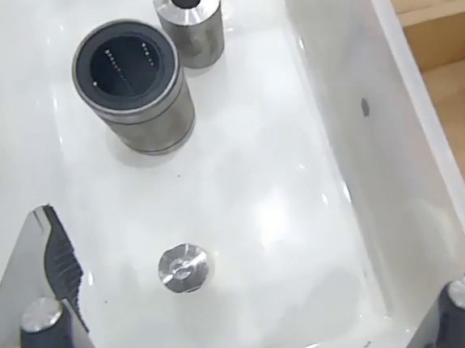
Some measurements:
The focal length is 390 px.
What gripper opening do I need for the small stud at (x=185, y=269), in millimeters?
25 mm
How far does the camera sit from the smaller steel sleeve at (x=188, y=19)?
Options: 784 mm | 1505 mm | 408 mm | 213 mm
213 mm
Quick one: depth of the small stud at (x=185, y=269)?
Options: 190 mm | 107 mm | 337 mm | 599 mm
190 mm
